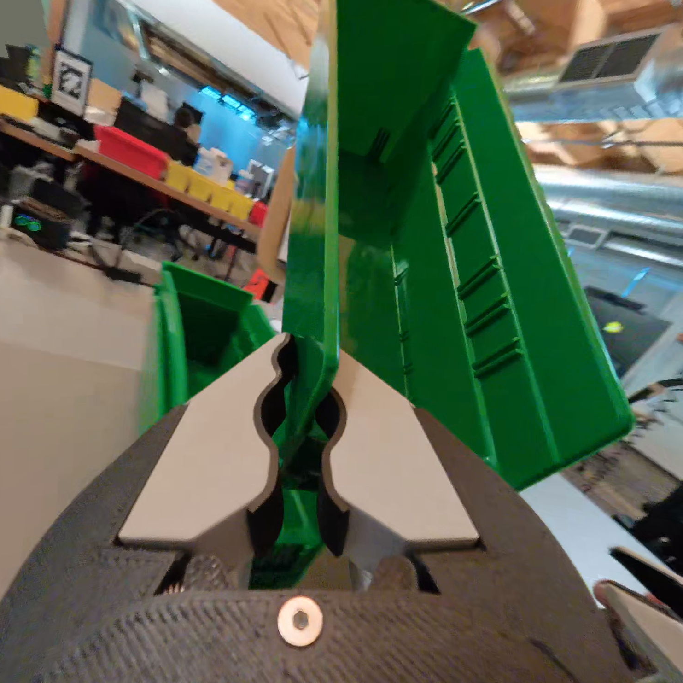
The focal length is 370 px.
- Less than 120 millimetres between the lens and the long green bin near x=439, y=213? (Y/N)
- N
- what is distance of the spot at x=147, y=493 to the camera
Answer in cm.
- 6.6 centimetres
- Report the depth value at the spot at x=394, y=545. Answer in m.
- 0.063 metres
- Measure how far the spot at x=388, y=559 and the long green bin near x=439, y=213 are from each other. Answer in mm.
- 231 millimetres
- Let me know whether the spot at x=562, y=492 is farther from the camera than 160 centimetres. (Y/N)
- N
